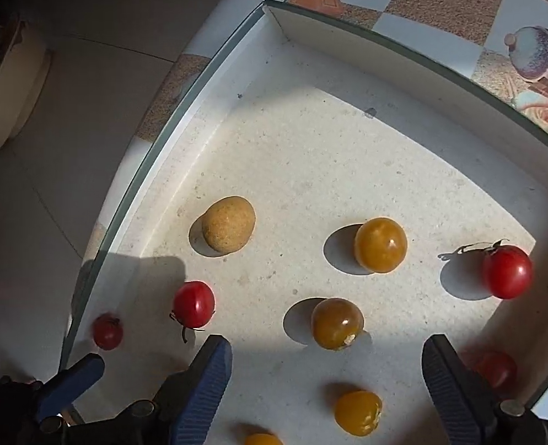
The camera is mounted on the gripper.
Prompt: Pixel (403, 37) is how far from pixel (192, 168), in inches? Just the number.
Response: 5.6

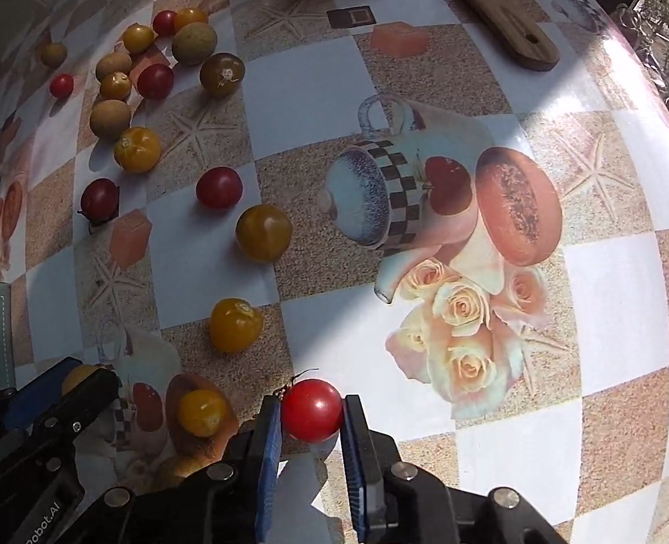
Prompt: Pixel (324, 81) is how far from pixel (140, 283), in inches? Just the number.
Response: 5.3

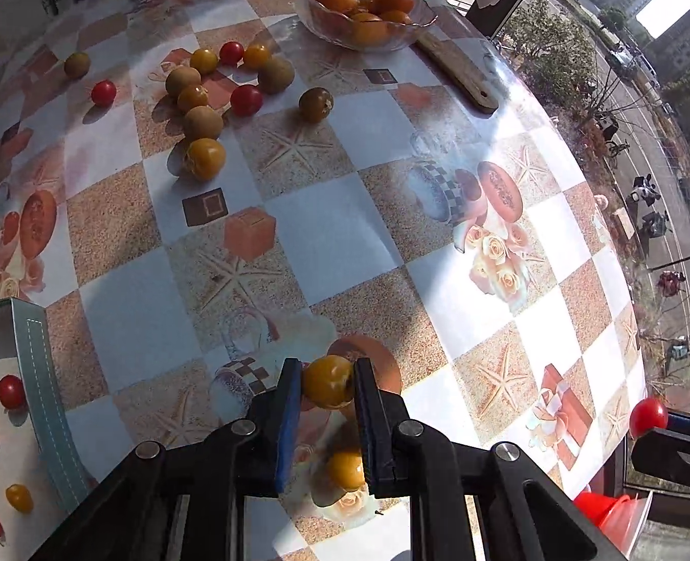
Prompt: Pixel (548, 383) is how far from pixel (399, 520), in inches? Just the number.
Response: 5.7

